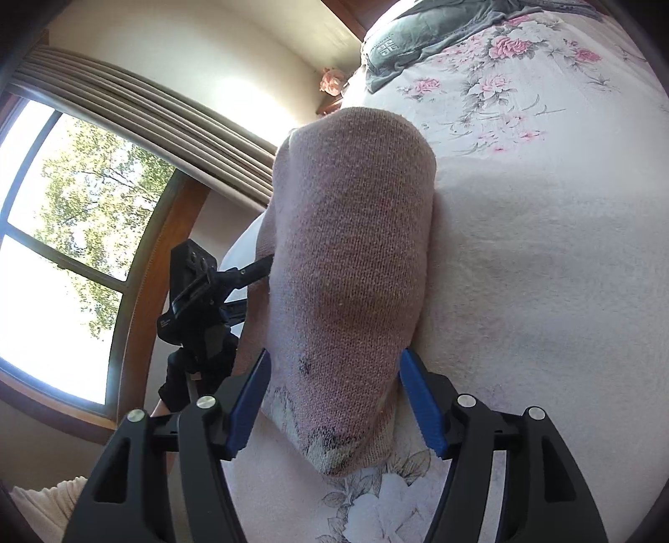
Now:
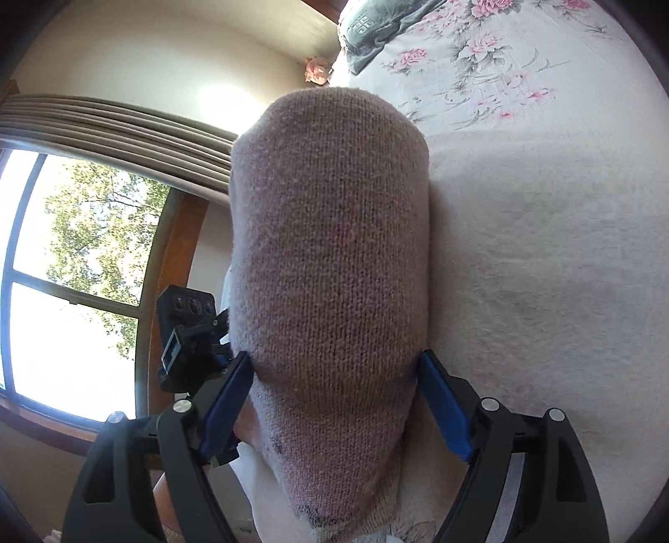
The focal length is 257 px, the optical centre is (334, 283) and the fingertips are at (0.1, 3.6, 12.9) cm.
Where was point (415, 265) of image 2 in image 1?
[422, 237]
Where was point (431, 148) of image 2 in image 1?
[438, 166]
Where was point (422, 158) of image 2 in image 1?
[433, 171]
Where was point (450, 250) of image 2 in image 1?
[444, 235]
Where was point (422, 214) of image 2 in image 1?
[429, 207]
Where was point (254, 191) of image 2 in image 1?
[323, 166]
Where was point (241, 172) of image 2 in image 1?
[309, 152]
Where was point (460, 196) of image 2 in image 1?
[455, 201]
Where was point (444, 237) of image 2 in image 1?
[441, 226]
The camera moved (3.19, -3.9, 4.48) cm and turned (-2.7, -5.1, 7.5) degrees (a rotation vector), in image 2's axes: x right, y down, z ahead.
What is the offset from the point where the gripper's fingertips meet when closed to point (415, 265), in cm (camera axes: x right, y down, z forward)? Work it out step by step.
Match in image 1: (422, 237)
Lens distortion: small
With the camera's turn undone = (422, 237) rotated by (2.7, 5.1, -7.5) degrees = (442, 209)
Disparity in y = 209 - 265 = -56 px
Pixels from centre = 209 - 283 = -74 px
Depth = (focal length · move down - pixels from centre · move ahead) / disparity = (257 · (-3.9) - (-74) · 4.48) / (-56) = (-1002.3 - (-331.52)) / (-56) = -670.78 / (-56) = 12.0 cm
Right of the camera ≈ 3.9 cm
Down from the camera ≈ -0.9 cm
From the fingertips = (right, down, depth) - fingertips = (3.9, -0.9, 12.0) - (0.1, 3.6, 12.9) = (3.8, -4.5, -0.9) cm
Between the fingers? no
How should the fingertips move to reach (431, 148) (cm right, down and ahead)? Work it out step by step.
Match in image 1: (438, 166)
Lens distortion: noticeable, but triangulation still works here
With the camera's turn undone = (438, 166) rotated by (2.7, 5.1, -7.5) degrees = (450, 131)
Disparity in x = 450 - 431 = 19 px
Pixels from centre = 450 - 334 = 116 px
Depth = (focal length · move right - pixels from centre · move ahead) / disparity = (257 · 3.19 - 116 · 4.48) / 19 = (819.83 - 519.68) / 19 = 300.15 / 19 = 15.8 cm
Right of the camera ≈ 7.0 cm
Down from the camera ≈ -9.8 cm
From the fingertips = (right, down, depth) - fingertips = (7.0, -9.8, 15.8) - (0.1, 3.6, 12.9) = (6.9, -13.4, 2.9) cm
Between the fingers? no
